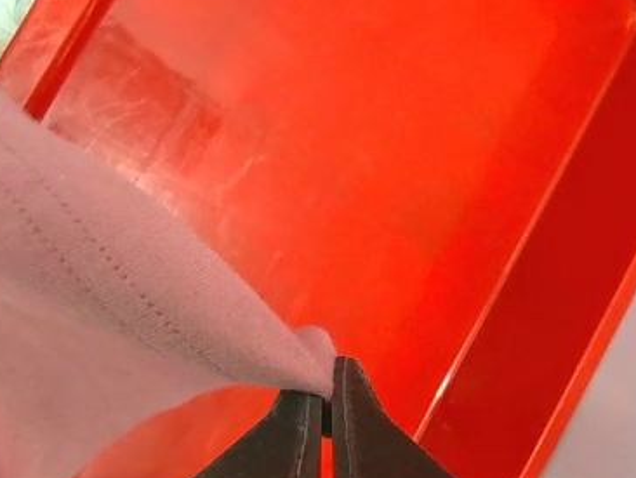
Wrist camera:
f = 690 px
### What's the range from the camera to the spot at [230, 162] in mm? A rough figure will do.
322

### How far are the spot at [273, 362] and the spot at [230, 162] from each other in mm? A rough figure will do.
200

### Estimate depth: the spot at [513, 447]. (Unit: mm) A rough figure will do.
341

